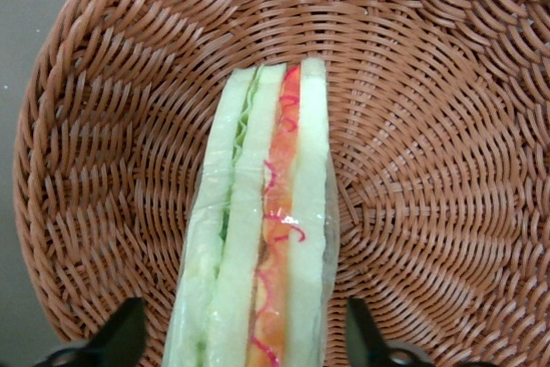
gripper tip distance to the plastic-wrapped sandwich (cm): 4
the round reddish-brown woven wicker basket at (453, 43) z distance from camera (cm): 19
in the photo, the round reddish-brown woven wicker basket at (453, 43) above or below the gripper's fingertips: above
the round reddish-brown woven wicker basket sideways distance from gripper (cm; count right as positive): +10
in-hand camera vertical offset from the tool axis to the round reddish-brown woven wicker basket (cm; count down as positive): -12
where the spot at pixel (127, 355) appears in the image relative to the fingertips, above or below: below
